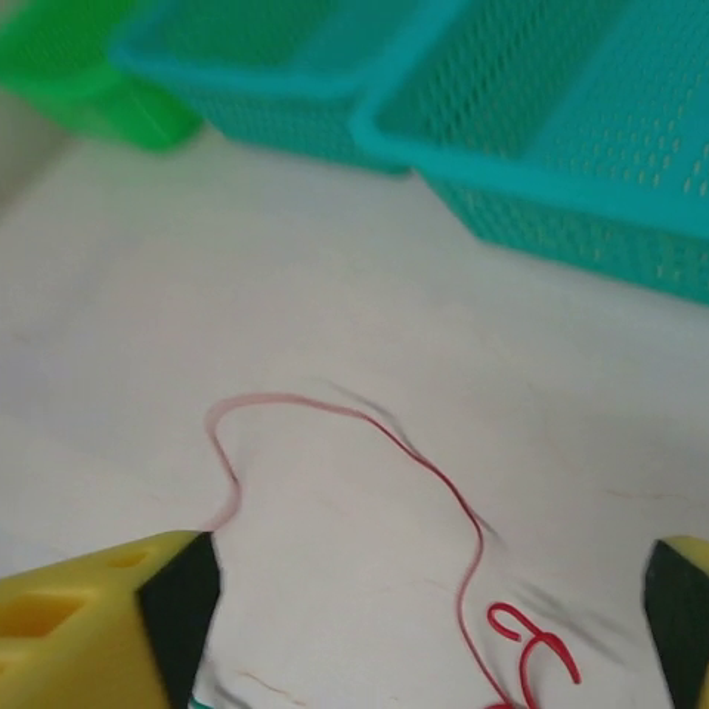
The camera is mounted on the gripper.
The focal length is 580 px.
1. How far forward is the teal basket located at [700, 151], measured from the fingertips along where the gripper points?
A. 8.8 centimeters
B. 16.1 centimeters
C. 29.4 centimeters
C
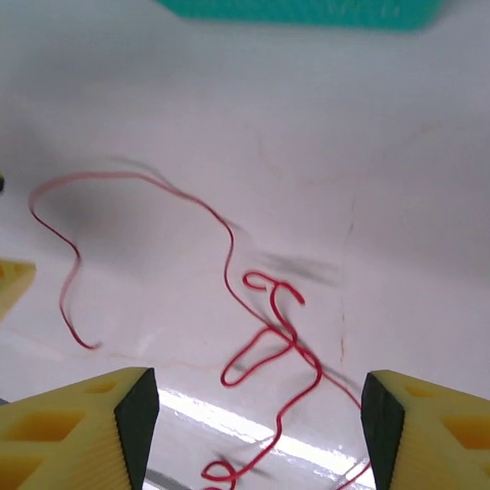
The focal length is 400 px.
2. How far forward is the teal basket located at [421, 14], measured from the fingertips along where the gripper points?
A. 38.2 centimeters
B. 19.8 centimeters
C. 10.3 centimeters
B
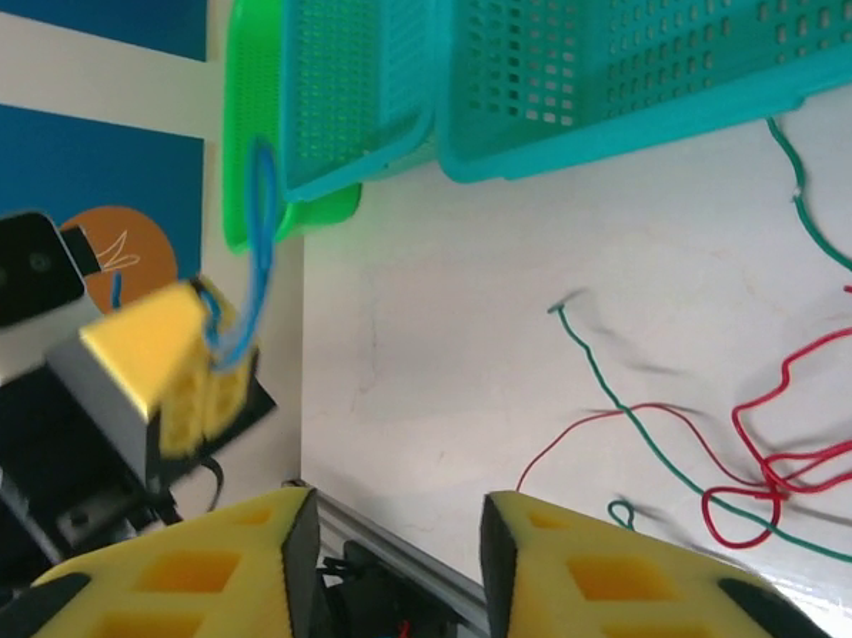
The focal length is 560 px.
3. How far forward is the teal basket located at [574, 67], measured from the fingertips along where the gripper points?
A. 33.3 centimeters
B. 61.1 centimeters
A
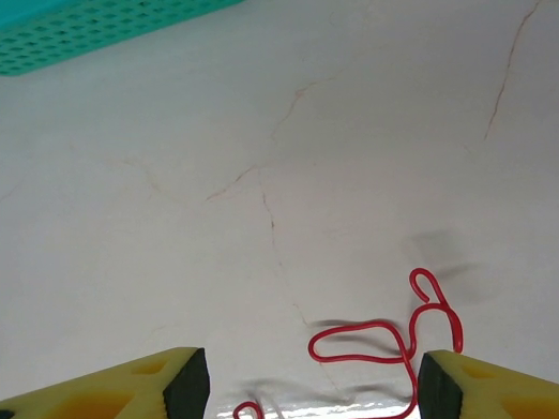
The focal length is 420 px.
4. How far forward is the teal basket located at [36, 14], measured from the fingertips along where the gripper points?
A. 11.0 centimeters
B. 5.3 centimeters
A
